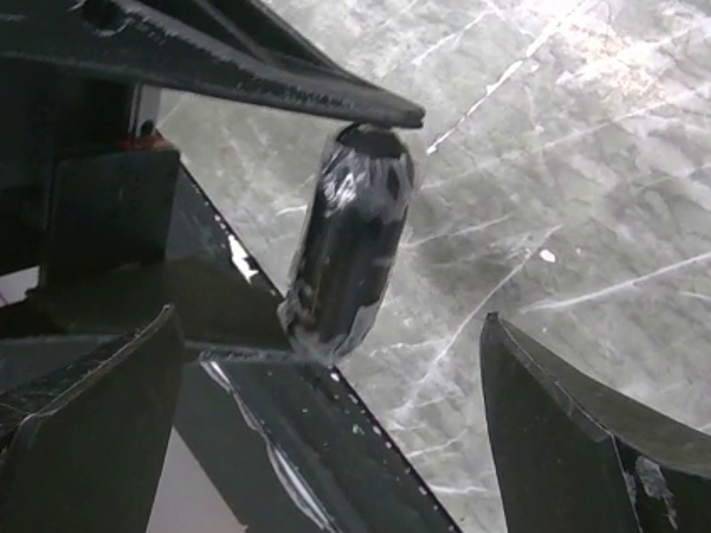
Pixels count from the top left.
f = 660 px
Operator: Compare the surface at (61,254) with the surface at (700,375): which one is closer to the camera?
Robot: the surface at (61,254)
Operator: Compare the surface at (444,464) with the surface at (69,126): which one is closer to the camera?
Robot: the surface at (69,126)
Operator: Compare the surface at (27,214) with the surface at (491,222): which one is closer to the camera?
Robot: the surface at (27,214)
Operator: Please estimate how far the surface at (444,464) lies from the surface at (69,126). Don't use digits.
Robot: two hundred sixty-nine millimetres
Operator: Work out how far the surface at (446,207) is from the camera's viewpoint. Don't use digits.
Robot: three hundred sixty millimetres
